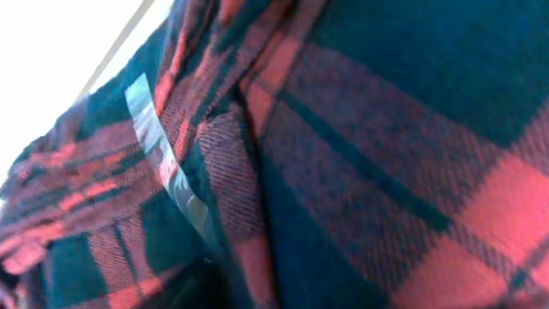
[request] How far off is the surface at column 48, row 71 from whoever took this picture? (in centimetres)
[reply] Estimated at 39.6 centimetres.
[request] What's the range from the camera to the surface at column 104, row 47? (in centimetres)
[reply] The depth is 41.6 centimetres.
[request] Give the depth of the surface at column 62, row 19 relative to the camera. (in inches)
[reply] 14.4 inches, roughly.
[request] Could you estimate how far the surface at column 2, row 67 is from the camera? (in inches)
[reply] Roughly 14.3 inches from the viewpoint.
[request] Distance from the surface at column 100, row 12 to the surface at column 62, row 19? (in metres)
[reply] Best guess: 0.041 metres.
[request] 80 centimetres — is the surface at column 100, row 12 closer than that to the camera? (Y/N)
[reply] Y
